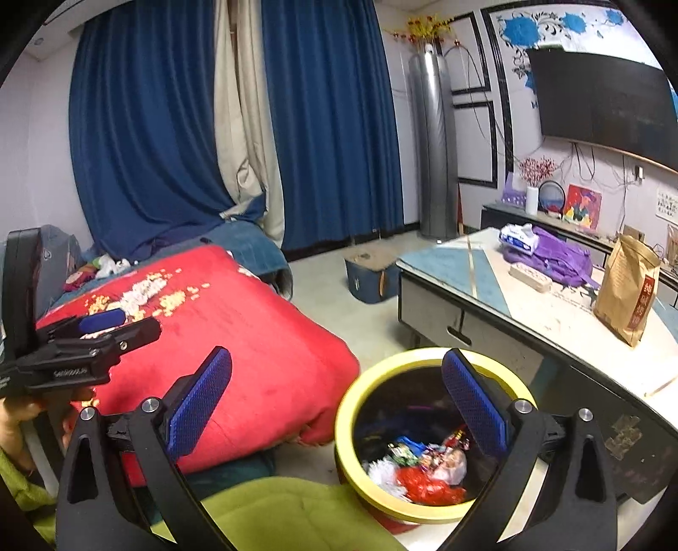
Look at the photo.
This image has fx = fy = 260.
Depth-wise, of pixel (363,189) and pixel (127,285), the nearer is pixel (127,285).
Pixel (510,122) appears at a camera distance of 1.5 m.
Judging by eye, pixel (281,241) is 2.0 m from the camera.
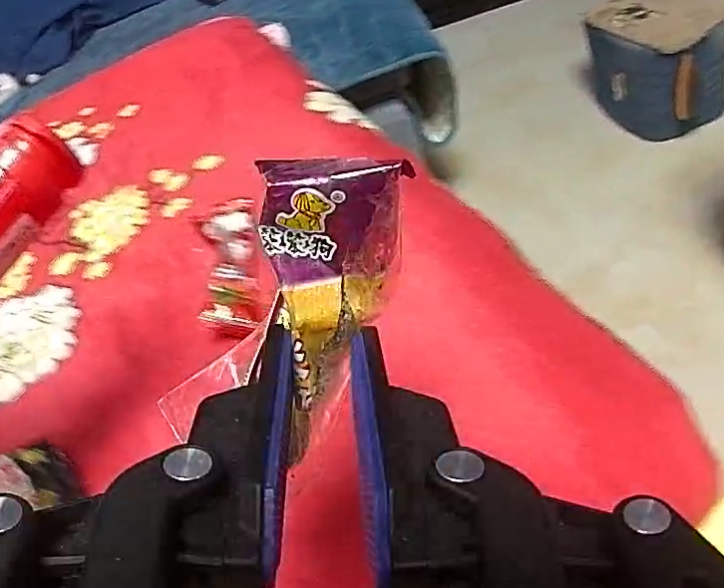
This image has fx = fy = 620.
Depth-wise, of pixel (586,234) and pixel (6,180), the nearer is pixel (6,180).
Pixel (561,141) appears at a camera distance of 1.3 m.
Judging by eye, pixel (190,344) is 0.3 m from the camera.
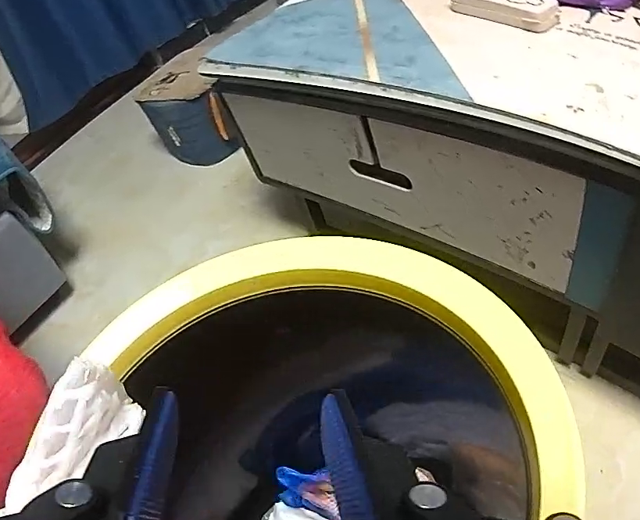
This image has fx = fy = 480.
Depth-wise, of pixel (586,187) and pixel (319,150), the nearer is pixel (586,187).
Pixel (612,392) appears at a camera distance of 0.6 m.
Judging by eye, pixel (424,274) is 0.2 m from the camera.
